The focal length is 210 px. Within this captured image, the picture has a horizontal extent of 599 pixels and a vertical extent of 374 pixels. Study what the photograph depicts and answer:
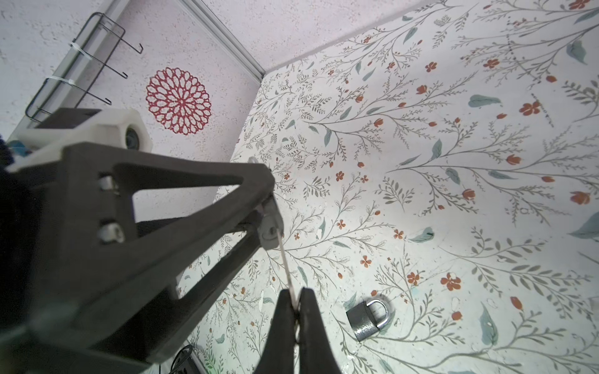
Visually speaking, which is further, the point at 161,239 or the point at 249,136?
the point at 249,136

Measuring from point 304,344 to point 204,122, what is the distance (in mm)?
691

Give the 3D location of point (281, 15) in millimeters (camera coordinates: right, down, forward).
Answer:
(-42, -409, 548)

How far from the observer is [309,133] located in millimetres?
451

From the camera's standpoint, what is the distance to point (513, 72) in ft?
0.840

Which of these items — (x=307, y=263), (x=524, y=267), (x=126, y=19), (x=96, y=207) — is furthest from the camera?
(x=126, y=19)

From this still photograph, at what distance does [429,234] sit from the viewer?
0.249 metres

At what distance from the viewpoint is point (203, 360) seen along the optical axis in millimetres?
398

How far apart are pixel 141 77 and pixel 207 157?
9.77 inches

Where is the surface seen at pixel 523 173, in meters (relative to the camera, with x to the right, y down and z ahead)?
(0.235, -0.008, 0.218)

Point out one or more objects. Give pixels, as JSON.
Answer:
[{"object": "key", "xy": [290, 284]}, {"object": "wire rack", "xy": [77, 61]}]

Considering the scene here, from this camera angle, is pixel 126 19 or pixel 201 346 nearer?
pixel 201 346

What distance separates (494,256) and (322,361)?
242 millimetres

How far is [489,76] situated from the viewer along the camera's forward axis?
0.272 metres

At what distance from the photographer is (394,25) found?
0.414m

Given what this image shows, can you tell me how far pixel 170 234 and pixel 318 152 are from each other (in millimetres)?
361

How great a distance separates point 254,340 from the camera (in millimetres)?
345

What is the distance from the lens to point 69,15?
432mm
